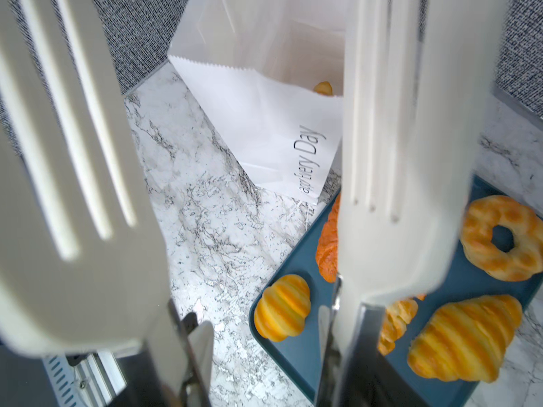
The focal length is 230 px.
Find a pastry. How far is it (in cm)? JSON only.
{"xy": [517, 265], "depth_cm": 28.9}
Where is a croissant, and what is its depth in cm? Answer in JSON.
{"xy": [458, 348], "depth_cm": 26.4}
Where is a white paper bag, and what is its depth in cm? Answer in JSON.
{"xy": [259, 103], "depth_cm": 15.2}
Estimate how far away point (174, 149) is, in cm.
43.7
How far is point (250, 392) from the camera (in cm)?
32.9
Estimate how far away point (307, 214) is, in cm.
37.4
